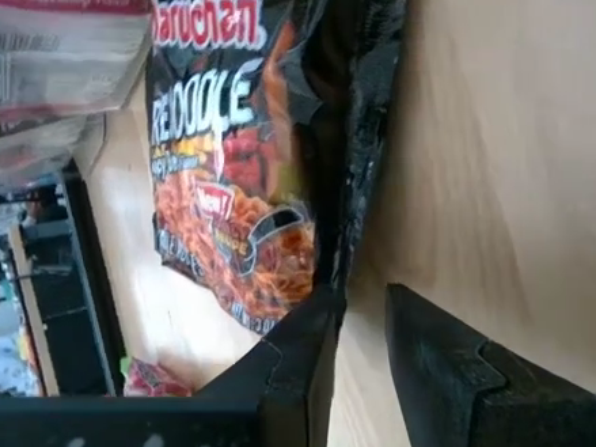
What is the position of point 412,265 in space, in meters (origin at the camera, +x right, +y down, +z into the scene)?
(0.030, 0.011, 0.115)

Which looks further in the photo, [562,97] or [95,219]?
[95,219]

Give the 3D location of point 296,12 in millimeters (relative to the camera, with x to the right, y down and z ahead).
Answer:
(0, -52, 110)

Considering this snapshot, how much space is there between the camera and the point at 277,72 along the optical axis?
114 millimetres

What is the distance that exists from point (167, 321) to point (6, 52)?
0.574 ft

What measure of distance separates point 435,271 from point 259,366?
6.0cm

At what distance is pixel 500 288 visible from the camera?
0.10 m

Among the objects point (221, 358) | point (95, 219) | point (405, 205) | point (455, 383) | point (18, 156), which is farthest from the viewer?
point (95, 219)

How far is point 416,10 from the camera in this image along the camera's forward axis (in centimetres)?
10.0

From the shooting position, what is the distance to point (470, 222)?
98mm

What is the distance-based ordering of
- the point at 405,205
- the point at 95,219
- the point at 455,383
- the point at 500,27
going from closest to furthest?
the point at 455,383
the point at 500,27
the point at 405,205
the point at 95,219

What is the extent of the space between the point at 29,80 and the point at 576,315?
28.7 centimetres

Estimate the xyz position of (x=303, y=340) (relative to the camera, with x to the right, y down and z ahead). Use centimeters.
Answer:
(0.1, 2.0, 7.3)

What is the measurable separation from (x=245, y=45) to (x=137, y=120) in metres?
0.17

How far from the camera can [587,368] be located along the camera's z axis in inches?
3.23

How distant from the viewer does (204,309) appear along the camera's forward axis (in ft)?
0.78

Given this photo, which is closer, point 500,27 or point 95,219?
point 500,27

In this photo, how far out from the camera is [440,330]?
0.08 meters

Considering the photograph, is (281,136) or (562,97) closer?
(562,97)

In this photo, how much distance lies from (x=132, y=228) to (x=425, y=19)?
0.28 m

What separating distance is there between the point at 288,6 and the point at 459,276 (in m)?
0.08

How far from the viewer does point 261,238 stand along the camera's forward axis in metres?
0.13

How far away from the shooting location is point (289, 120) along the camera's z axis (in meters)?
0.11
